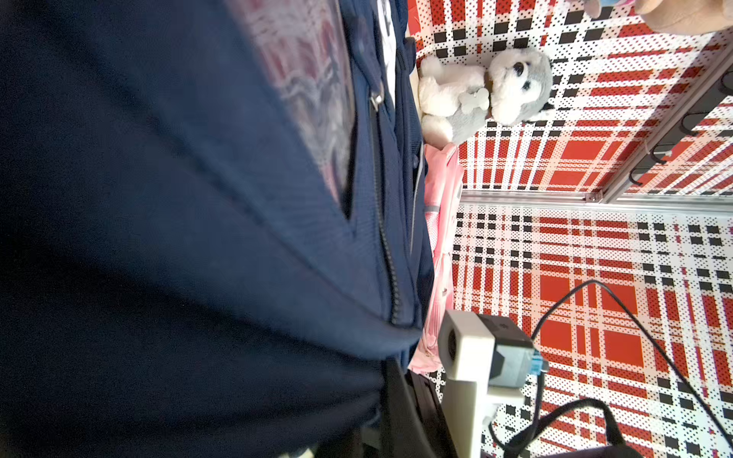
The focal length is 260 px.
From the lens, the spot at pixel column 420, row 434 is about 63 mm away.
Relative to the camera, the spot at pixel column 396, row 357 sits at a depth of 92 mm.
Comparing how far the spot at pixel column 332, row 399 and the spot at pixel column 652, row 312 are from the camera, the farther is the spot at pixel column 652, row 312.
From where the picture was taken, the spot at pixel column 446, row 341 is about 177 mm away.
Seen from the camera, the spot at pixel column 643, row 408 lies at a depth of 585 mm.
